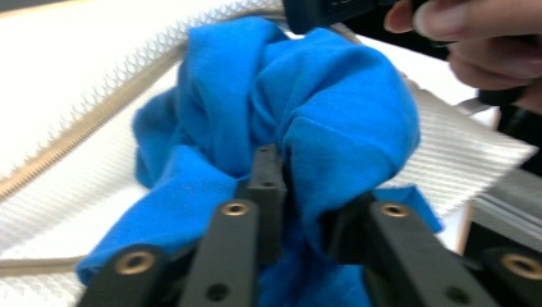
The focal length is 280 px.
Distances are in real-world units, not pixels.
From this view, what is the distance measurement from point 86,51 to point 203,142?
255 mm

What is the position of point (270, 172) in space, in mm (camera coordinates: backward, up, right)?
(-83, -6, 0)

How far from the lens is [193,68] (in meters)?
0.10

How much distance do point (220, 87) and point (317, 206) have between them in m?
0.05

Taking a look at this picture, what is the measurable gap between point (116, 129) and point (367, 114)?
0.19 metres

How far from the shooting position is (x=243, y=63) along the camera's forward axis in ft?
0.33

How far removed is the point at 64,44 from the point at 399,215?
0.35 metres

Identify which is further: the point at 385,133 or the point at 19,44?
the point at 19,44

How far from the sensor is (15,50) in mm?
268

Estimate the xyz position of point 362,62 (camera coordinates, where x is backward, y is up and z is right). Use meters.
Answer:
(-0.088, 0.029, 0.030)

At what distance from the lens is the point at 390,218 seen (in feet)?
0.21

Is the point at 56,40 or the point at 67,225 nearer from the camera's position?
the point at 67,225

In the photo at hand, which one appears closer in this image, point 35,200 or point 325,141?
point 325,141

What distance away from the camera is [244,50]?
0.10m

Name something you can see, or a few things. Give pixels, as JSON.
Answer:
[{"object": "blue cloth", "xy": [307, 108]}]

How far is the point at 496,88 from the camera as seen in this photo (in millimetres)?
159

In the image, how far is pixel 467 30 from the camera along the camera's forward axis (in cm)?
12.3

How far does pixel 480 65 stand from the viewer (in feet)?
0.49
